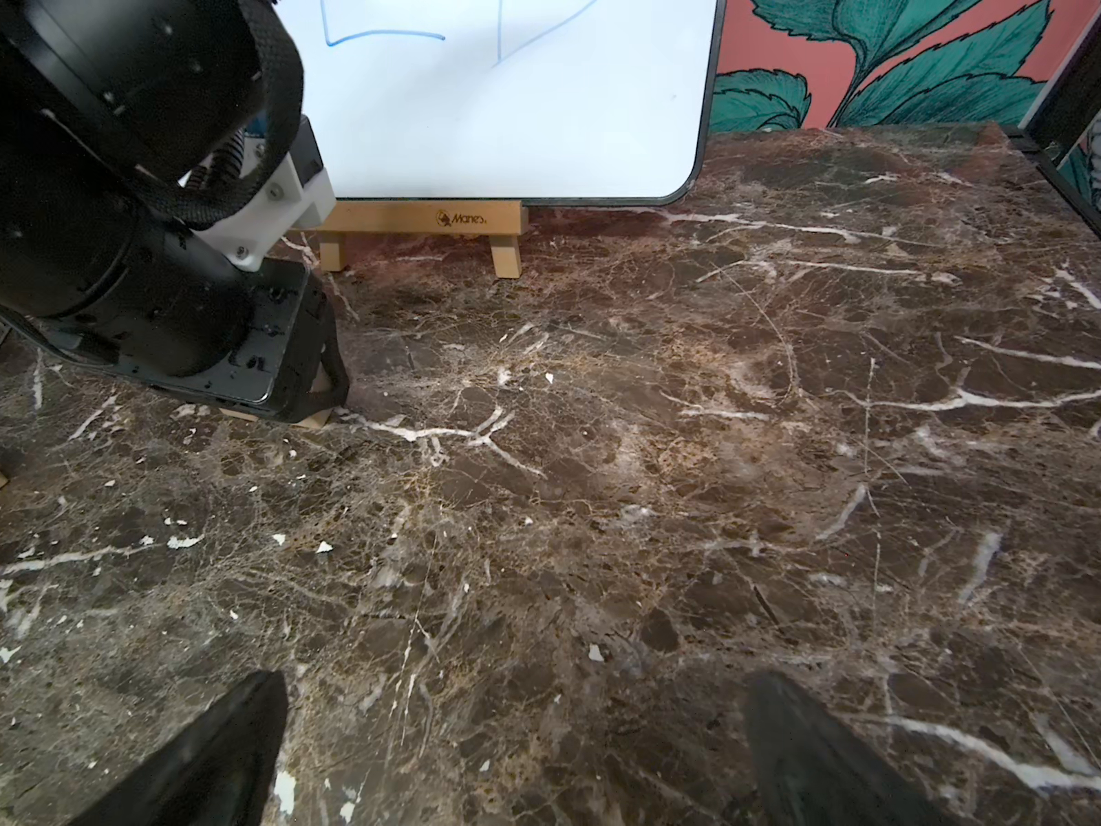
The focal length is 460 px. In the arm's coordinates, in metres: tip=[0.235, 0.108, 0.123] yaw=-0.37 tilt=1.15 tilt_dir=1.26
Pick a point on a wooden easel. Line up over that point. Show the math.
Wooden easel: pixel (498, 219)
Spot straight below the gripper: (552, 757)
Error right in the image ≈ -0.021 m
Error up in the image ≈ 0.286 m
Image right, in the arm's axes = (cos(yaw), sin(yaw)) = (cos(-0.37), sin(-0.37)) = (0.932, -0.362)
Image up, in the arm's axes = (-sin(yaw), cos(yaw)) = (0.362, 0.932)
Move = error right × image right + error up × image up = -0.021 × (0.932, -0.362) + 0.286 × (0.362, 0.932) = (0.084, 0.274) m
Goal = tip + move = (0.235, 0.108) + (0.084, 0.274) = (0.319, 0.382) m
Length of the move = √(0.084² + 0.274²) = 0.287 m
Lined up before moving (within 0.02 m)? 0.287 ≥ 0.02, so no
